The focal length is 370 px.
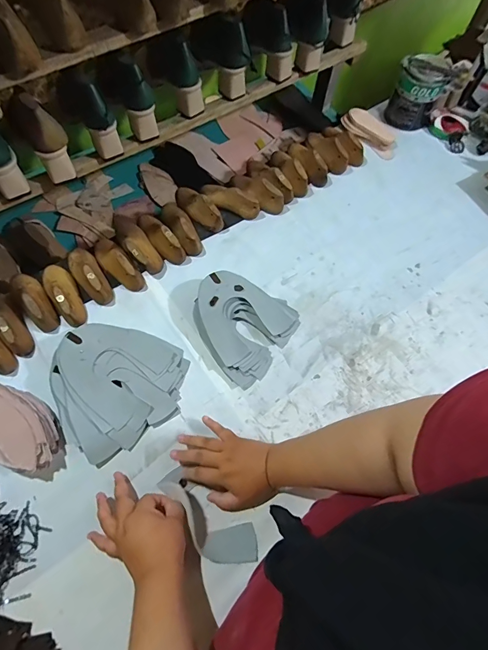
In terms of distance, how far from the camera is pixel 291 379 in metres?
0.67

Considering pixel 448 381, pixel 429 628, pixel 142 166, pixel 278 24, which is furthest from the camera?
pixel 142 166

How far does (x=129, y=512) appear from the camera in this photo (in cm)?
51.2

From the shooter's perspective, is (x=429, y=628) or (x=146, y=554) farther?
(x=146, y=554)

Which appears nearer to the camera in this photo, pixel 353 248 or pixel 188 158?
pixel 353 248

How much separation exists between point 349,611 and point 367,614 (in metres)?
0.01

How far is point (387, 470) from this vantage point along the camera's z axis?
40.1 cm

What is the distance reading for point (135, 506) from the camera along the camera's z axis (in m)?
0.52

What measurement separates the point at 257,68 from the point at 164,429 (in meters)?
0.80

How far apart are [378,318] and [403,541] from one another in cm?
54.9

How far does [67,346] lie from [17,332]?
0.382ft

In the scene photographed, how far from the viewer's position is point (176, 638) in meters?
0.40

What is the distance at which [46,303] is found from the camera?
67.7 cm

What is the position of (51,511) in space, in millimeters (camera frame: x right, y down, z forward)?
(-295, 286, 561)

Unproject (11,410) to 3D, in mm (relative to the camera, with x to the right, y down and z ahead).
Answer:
(-355, 130, 558)

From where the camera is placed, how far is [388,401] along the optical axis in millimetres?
656

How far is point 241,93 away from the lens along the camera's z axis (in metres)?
0.81

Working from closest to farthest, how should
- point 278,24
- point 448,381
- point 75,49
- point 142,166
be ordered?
point 75,49, point 448,381, point 278,24, point 142,166

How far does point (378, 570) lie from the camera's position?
228 mm

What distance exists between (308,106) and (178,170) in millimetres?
467

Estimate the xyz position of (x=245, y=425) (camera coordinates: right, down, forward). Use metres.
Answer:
(0.003, 0.172, 0.626)

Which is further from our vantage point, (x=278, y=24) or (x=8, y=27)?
(x=278, y=24)

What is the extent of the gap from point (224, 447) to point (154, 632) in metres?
0.23
